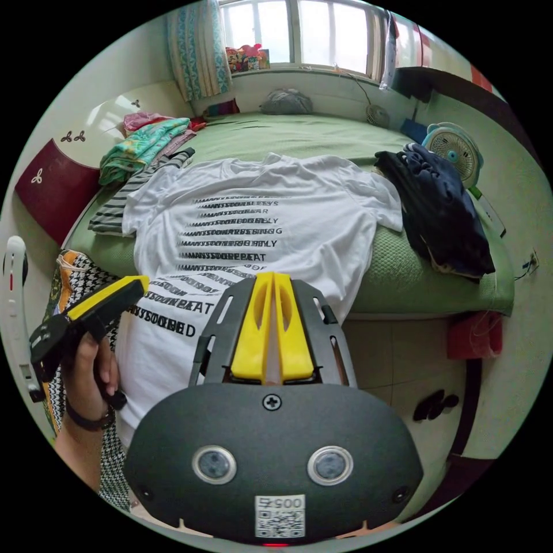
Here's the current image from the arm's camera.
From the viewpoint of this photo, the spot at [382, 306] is 26.3 cm away.
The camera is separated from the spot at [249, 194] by 31.1 cm.
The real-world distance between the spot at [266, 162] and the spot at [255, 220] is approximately 21.1 cm.
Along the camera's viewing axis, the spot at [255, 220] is 27.3 cm out.
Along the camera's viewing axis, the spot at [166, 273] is 27.2 cm out.
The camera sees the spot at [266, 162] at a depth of 35.0 cm.
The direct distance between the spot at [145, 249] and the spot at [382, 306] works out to 50.7 cm.
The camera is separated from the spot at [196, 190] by 32.6 cm.
